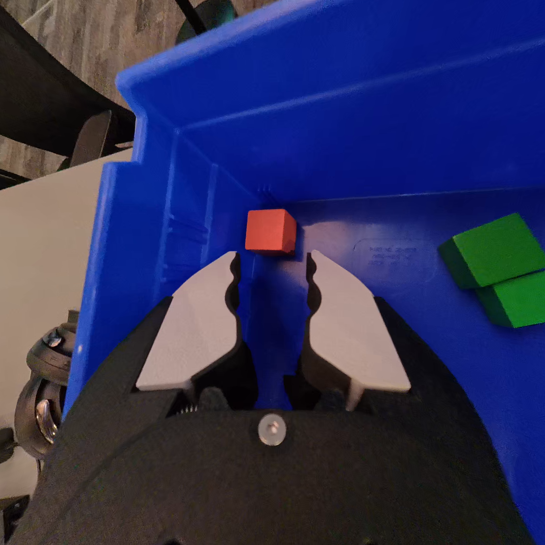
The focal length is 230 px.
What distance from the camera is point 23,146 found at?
78.72 inches

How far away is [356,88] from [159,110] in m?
0.078

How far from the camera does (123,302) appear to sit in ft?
0.295

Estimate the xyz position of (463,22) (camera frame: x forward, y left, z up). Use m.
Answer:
(0.056, -0.047, 0.061)

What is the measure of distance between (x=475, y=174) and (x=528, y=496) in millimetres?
152

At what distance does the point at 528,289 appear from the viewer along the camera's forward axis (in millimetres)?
97

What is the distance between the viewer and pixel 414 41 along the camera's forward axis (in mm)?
61

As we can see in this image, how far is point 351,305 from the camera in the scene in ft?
0.286

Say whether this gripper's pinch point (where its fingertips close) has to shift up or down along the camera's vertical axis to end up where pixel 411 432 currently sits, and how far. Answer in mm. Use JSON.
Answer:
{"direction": "down", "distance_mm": 47}

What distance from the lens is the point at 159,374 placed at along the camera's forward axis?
6.4 cm

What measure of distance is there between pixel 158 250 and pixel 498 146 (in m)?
0.151

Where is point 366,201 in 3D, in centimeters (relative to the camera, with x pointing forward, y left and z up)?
(14.6, -6.0, 4.5)

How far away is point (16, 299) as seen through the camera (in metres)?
0.393

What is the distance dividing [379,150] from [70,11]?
3168 millimetres

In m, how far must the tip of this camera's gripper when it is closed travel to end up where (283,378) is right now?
0.084

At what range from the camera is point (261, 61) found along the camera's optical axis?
73 millimetres

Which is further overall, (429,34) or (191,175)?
(191,175)

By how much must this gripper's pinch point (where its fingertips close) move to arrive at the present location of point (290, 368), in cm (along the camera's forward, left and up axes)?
(1.2, -1.2, -7.6)

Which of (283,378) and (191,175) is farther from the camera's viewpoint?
(283,378)

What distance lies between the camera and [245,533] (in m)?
0.037

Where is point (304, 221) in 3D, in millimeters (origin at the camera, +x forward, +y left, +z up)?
(160, -22, 36)

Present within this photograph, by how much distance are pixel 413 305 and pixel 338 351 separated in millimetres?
85

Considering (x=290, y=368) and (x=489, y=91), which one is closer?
(x=489, y=91)

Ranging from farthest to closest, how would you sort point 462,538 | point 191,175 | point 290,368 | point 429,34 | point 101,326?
point 290,368 → point 191,175 → point 101,326 → point 429,34 → point 462,538

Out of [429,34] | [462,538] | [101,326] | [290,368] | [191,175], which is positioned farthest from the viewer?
[290,368]

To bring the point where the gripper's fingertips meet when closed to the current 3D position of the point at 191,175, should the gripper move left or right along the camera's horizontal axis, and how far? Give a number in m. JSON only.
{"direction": "left", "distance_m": 0.042}

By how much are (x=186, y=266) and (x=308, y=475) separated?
0.324 ft
